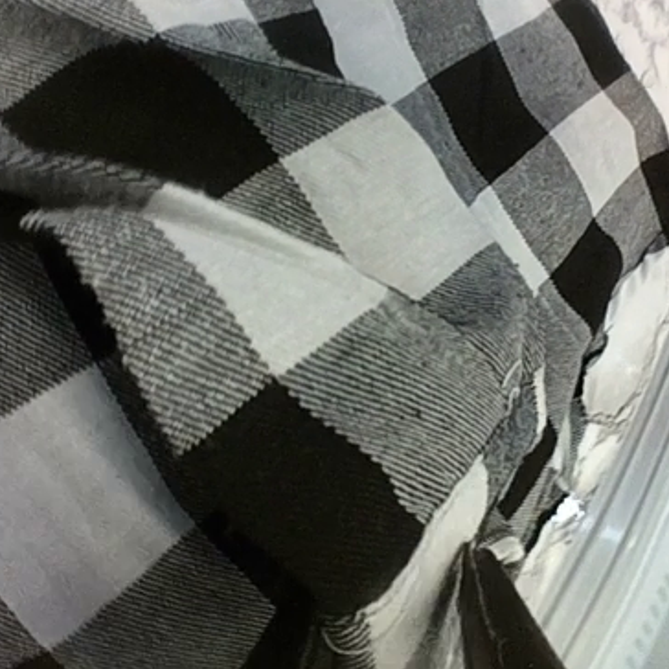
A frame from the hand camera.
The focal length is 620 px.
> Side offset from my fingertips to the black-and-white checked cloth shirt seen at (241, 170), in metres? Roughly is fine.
0.03 m left
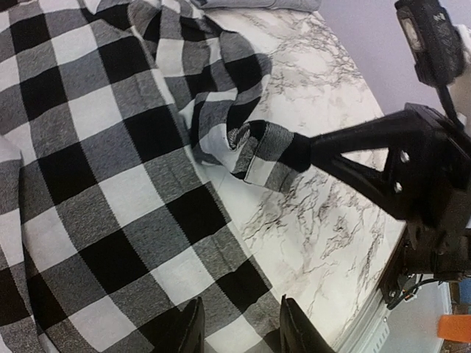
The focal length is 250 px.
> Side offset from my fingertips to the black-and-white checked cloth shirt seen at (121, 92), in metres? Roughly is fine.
0.10 m left
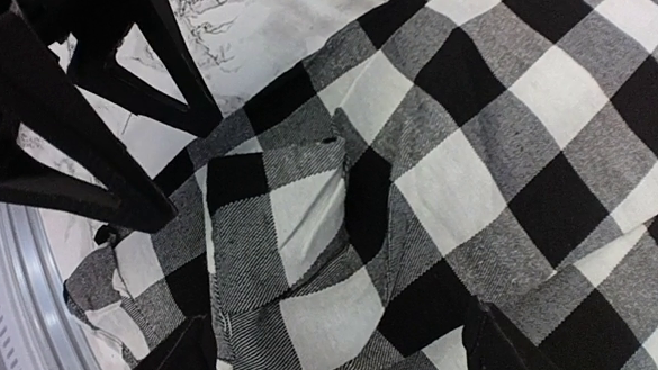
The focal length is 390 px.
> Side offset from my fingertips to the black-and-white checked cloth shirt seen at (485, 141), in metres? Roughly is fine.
0.07 m right
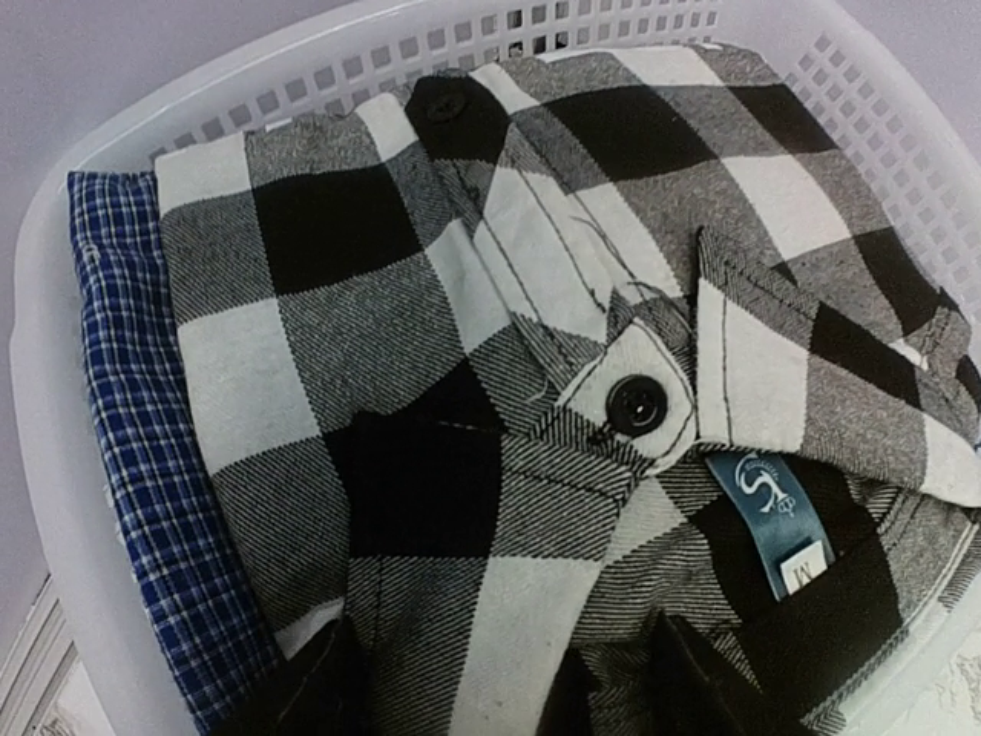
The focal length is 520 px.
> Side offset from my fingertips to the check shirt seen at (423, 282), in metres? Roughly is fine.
0.02 m left
